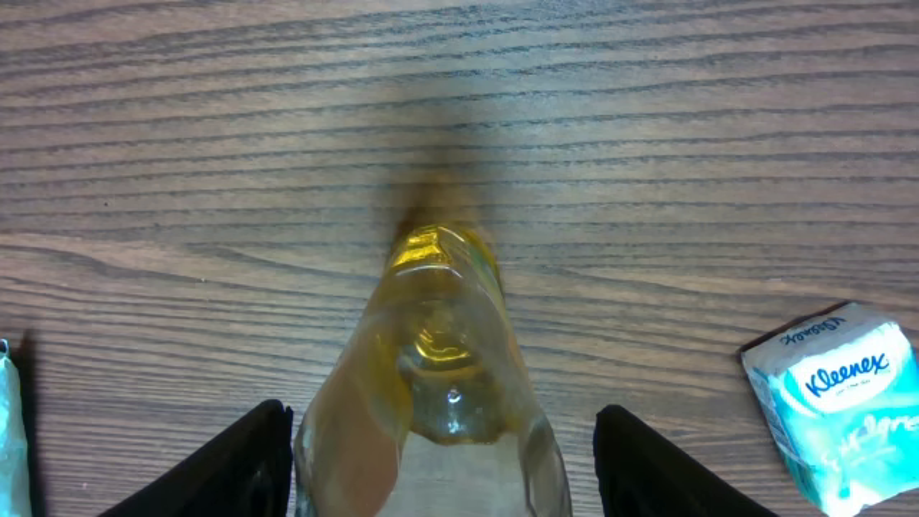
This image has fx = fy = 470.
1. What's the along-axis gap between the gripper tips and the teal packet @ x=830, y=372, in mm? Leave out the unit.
69
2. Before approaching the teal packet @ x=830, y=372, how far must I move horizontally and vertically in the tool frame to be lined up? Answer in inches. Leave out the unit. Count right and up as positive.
5.6, -1.6
